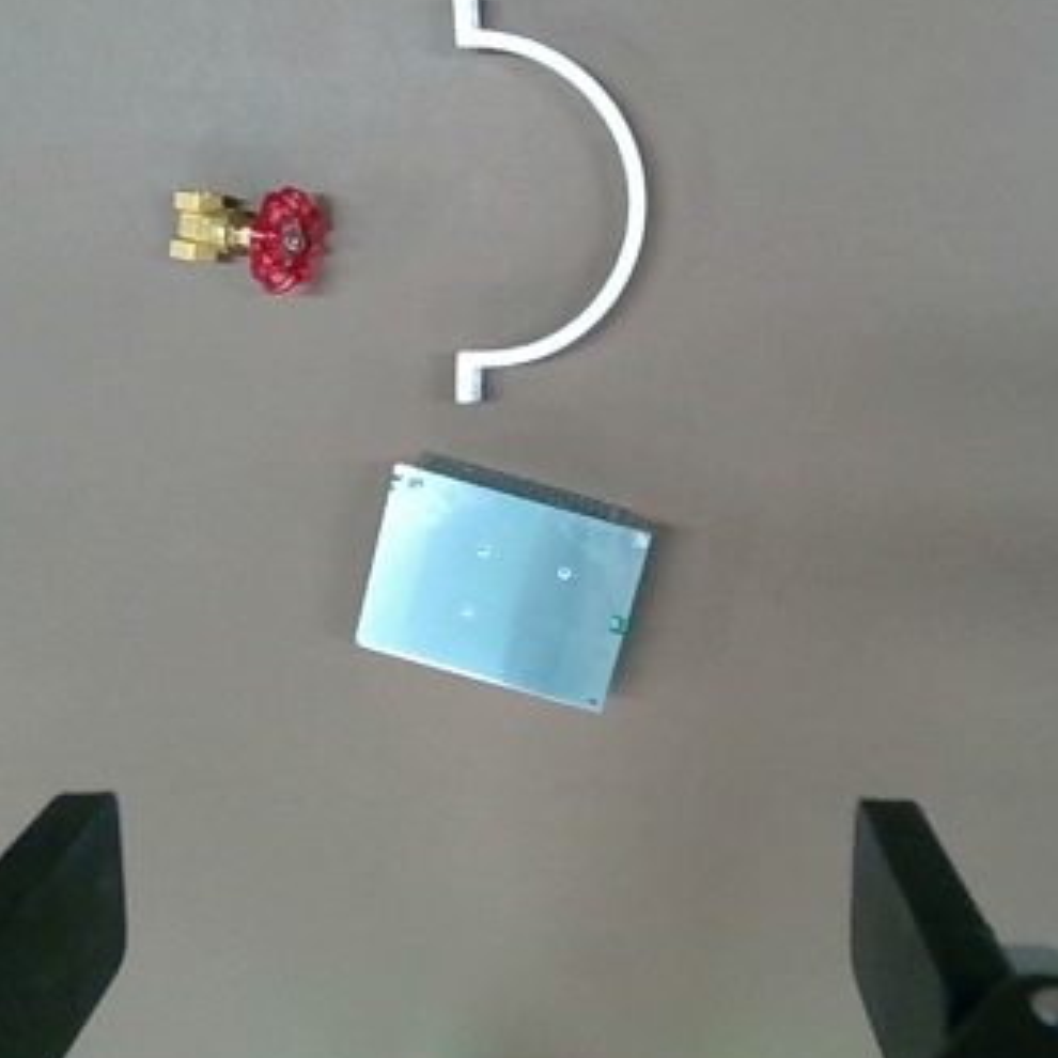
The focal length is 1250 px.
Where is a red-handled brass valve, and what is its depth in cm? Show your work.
Pixel: (280, 232)
Edges: (174, 240), (322, 240)
Span in pixels = 322 − 174 = 148 px
Actual span ≈ 7.5 cm
Distance = focal length × actual span / span in pixels = 1250 × 7.5 / 148 = 63.3 cm
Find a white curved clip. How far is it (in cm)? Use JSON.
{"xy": [472, 33], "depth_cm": 59.1}
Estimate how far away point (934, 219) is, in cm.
60.7
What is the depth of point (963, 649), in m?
0.643
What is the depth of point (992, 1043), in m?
0.101
